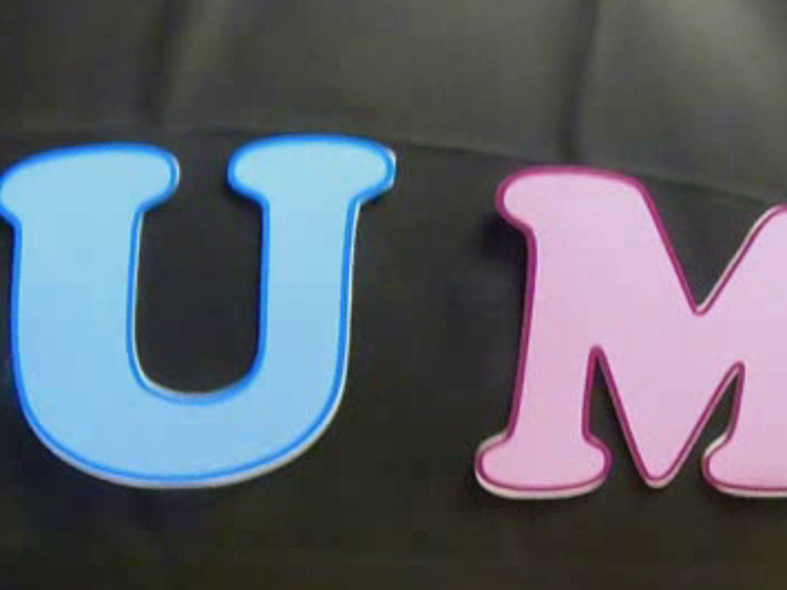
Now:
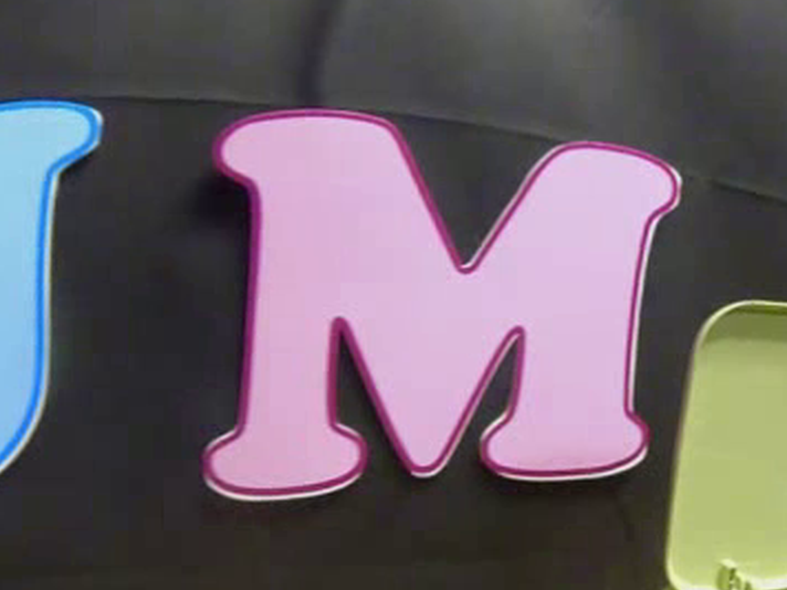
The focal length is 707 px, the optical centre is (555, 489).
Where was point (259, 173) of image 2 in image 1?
[534, 221]
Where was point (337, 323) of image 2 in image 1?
[594, 351]
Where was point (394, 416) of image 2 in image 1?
[635, 432]
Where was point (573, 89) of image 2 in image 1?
[781, 156]
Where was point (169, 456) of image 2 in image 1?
[434, 450]
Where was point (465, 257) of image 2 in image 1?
[699, 301]
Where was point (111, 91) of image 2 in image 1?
[400, 135]
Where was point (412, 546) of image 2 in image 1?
[640, 545]
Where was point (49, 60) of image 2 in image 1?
[340, 100]
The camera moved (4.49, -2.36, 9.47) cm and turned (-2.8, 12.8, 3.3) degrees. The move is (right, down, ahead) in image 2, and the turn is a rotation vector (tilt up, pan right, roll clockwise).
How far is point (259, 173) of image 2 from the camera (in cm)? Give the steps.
In image 1: (534, 221)
Lens distortion: too large to triangulate
Depth by eye: about 37.2 cm
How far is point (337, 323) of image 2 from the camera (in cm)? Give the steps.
In image 1: (594, 351)
Lens distortion: too large to triangulate
Depth by eye: about 43.0 cm
